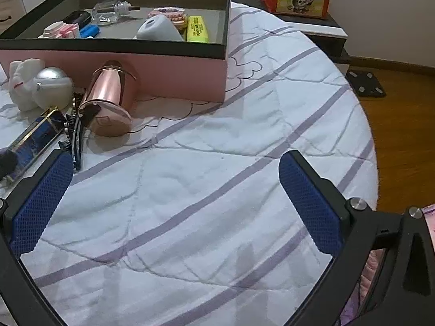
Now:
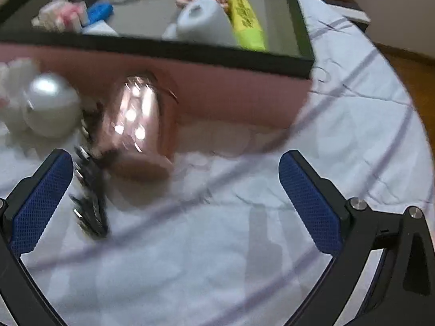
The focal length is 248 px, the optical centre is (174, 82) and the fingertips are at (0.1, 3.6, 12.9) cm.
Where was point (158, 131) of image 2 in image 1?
[120, 94]
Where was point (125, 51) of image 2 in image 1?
[102, 50]
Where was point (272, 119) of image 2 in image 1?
[206, 95]
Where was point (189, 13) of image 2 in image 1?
[146, 24]
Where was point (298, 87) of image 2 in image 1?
[216, 66]
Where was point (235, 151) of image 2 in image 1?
[178, 115]
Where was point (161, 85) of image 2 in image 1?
[125, 69]
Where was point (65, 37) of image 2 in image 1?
[62, 42]
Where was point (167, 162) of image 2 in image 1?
[126, 115]
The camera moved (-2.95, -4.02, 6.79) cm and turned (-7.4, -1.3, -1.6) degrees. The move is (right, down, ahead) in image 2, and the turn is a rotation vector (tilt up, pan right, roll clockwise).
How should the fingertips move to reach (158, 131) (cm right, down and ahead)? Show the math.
In image 1: (120, 94)
Lens distortion: small
With the camera's turn undone = (120, 94) rotated by (7.4, 1.3, 1.6) degrees = (126, 61)
Disparity in y = 61 − 131 = -70 px
Pixels from centre = 61 − 82 = -21 px
Depth = (focal length × move down − pixels from centre × move ahead) / disparity = (248 × (-4.02) − (-21) × 6.79) / (-70) = (-996.96 − (-142.59)) / (-70) = -854.37 / (-70) = 12.2 cm
Right of the camera = (x − centre x) × depth / focal length = (158 − 174) × 12.2 / 248 = -0.8 cm
Down from the camera = (y − centre y) × depth / focal length = (131 − 82) × 12.2 / 248 = 2.4 cm
Offset = (right, down, depth) − fingertips = (-0.8, 2.4, 12.2) − (0.1, 3.6, 12.9) = (-0.9, -1.2, -0.7) cm
Between the fingers? maybe
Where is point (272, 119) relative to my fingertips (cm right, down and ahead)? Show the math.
In image 1: (206, 95)
Lens distortion: too large to triangulate
Depth by eye ≈ 14.7 cm
Right of the camera ≈ 6.2 cm
Down from the camera ≈ 2.4 cm
Offset = (right, down, depth) − fingertips = (6.2, 2.4, 14.7) − (0.1, 3.6, 12.9) = (6.1, -1.2, 1.8) cm
Between the fingers? no
